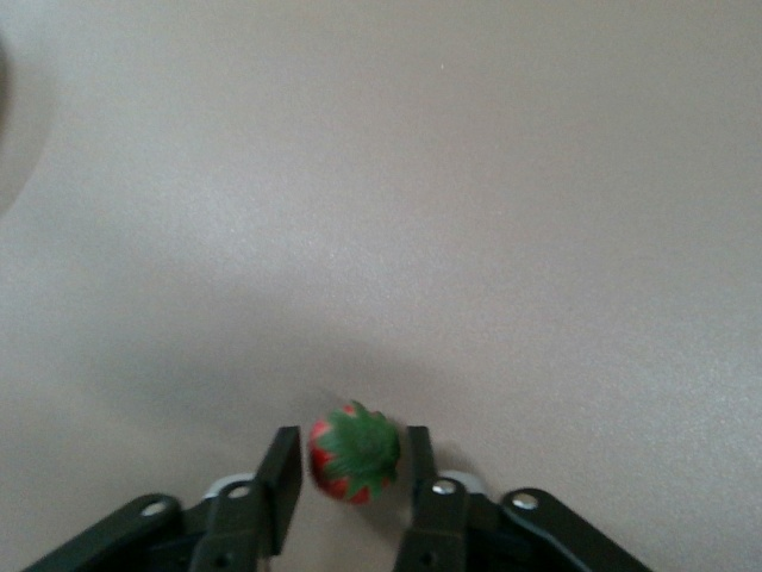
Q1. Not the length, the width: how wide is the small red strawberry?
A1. approx. 30 mm

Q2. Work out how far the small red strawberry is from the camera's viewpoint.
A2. approx. 146 mm

